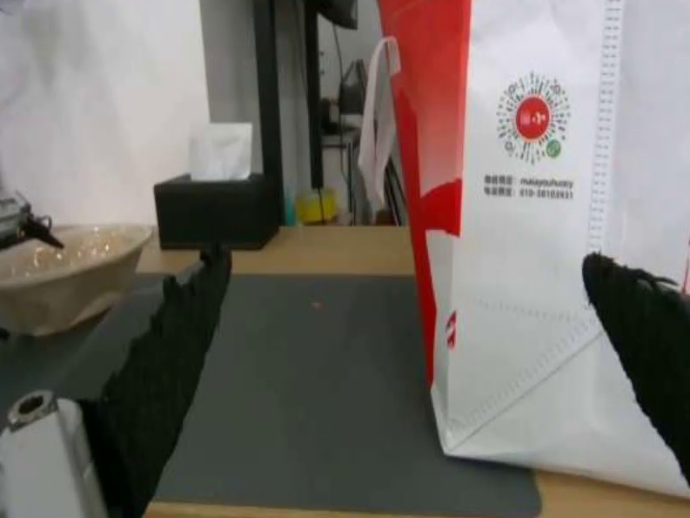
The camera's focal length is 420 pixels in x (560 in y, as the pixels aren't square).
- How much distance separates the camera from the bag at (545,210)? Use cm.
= 27.8
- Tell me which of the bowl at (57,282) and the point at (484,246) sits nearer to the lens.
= point at (484,246)
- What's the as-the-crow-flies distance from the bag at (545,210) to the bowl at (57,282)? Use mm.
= 512
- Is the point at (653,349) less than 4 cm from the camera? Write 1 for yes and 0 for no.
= 0
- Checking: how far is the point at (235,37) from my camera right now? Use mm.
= 1043
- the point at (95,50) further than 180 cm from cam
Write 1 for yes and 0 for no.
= 0
